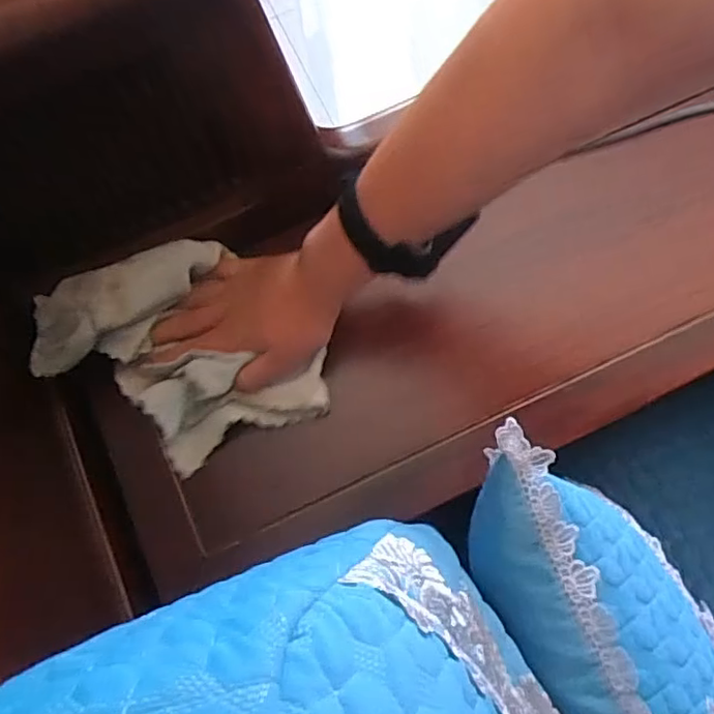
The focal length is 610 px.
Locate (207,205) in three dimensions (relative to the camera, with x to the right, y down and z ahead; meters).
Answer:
(-0.125, -0.126, 0.509)

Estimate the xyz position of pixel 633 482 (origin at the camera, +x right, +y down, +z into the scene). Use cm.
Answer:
(30.8, 14.0, 68.0)

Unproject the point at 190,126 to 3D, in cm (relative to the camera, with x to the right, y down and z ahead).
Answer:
(-11.6, -16.1, 42.8)

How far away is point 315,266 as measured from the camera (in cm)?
46.2

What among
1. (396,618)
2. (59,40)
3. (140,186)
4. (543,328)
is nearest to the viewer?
(396,618)

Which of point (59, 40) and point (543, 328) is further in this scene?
point (543, 328)

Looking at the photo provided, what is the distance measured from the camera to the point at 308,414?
0.507m

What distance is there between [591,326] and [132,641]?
43.7 centimetres

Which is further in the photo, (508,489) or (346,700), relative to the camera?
(508,489)

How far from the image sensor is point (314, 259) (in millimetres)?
460

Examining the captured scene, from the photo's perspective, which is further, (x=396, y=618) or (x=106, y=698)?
(x=396, y=618)

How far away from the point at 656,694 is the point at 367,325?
0.341 meters

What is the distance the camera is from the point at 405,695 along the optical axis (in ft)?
0.694

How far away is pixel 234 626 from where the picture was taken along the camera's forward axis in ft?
0.680

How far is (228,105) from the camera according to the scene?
0.422 metres

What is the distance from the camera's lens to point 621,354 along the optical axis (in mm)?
521

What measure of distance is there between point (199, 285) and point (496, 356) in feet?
0.866

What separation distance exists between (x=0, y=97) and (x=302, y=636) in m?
0.337

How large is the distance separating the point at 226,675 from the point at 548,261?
45.4 cm

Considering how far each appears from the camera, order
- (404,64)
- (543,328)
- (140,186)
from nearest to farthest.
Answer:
1. (140,186)
2. (543,328)
3. (404,64)

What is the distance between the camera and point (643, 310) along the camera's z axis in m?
0.528

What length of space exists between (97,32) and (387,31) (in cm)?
205.1

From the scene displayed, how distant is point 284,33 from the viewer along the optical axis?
1.923 m
